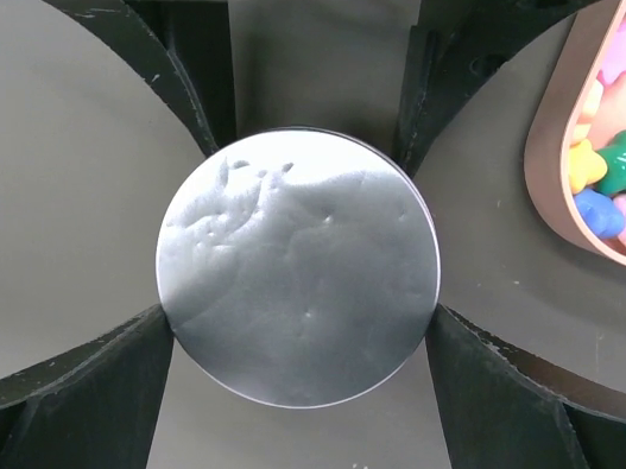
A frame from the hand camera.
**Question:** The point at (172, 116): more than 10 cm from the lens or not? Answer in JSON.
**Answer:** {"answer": true}

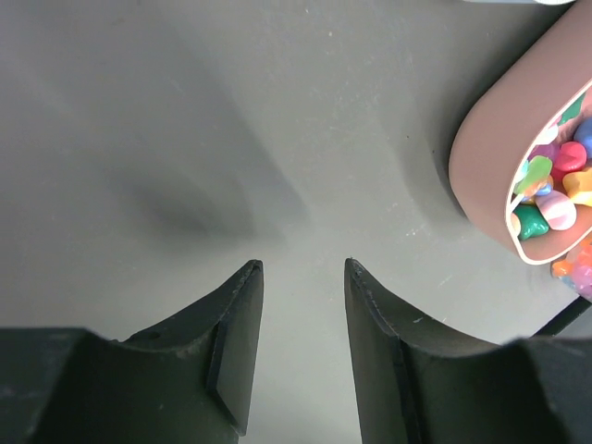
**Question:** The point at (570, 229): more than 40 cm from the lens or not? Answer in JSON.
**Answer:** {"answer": false}

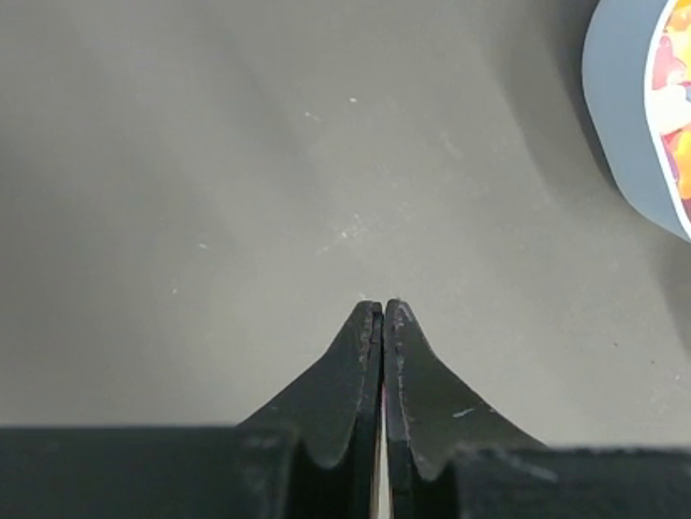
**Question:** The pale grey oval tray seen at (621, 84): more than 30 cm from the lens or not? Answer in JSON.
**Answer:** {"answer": false}

